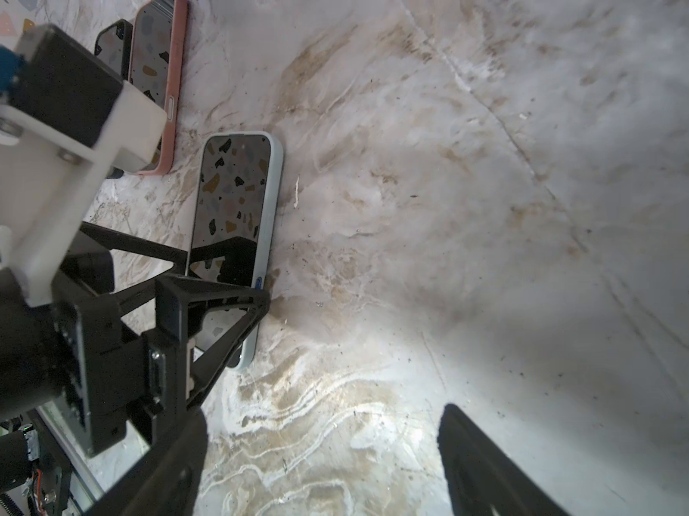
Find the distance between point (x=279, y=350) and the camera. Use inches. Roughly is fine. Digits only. 7
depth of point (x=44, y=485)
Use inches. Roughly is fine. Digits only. 13
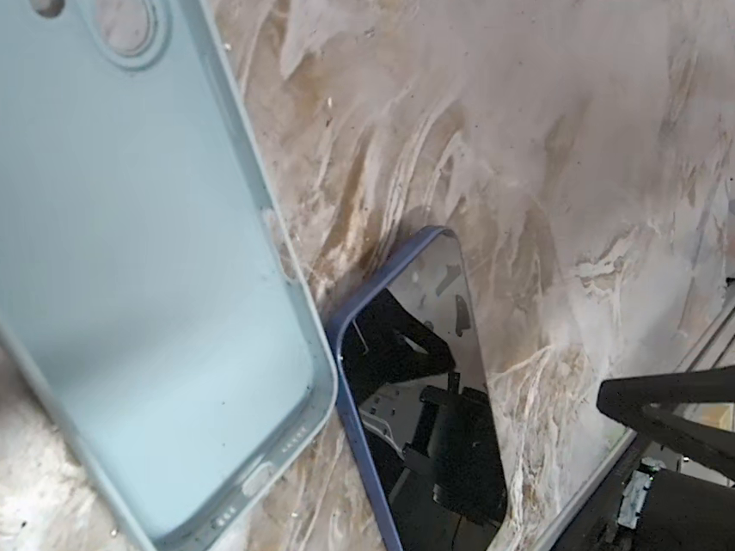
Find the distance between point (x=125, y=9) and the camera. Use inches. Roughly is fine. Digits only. 5
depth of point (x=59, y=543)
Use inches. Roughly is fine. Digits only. 5
